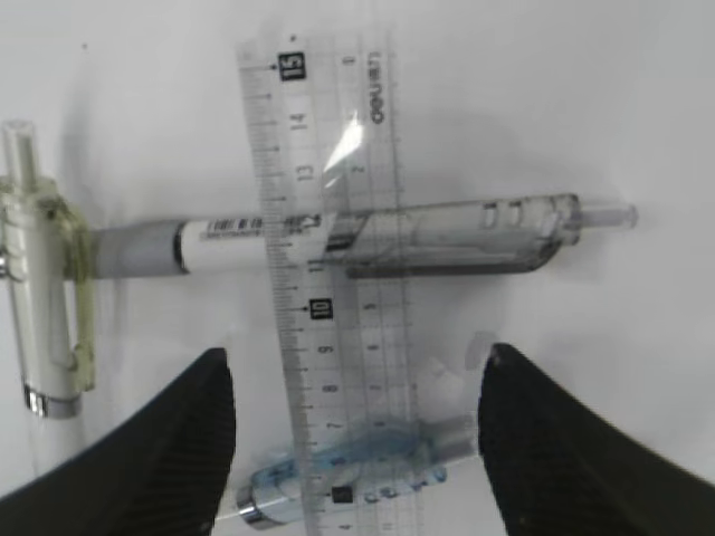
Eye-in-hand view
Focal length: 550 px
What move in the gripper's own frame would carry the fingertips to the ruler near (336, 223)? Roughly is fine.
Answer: 0 cm to the left; 3 cm up; 1 cm forward.
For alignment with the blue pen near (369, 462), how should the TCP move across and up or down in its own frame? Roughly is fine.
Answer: 0 cm to the right; 3 cm down.
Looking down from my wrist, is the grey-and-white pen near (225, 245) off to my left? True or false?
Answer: True.
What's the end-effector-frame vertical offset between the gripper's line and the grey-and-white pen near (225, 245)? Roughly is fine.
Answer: 2 cm up.
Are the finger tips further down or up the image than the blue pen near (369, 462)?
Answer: Up.
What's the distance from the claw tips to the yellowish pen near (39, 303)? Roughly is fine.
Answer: Roughly 7 cm.
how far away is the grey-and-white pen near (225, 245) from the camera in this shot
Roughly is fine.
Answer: Roughly 12 cm.
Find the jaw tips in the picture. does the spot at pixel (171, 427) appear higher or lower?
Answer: Lower.
